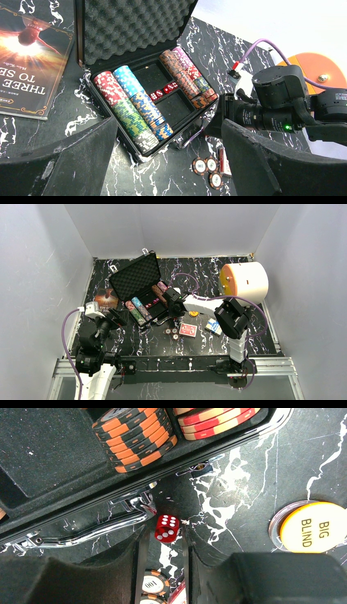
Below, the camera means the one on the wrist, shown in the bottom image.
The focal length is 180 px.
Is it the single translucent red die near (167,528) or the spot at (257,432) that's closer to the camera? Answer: spot at (257,432)
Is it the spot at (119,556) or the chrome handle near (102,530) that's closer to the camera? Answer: spot at (119,556)
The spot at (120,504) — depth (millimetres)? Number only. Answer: 154
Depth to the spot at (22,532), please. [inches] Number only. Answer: 5.1
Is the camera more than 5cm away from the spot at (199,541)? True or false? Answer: True
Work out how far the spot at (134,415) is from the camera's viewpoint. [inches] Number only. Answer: 3.2
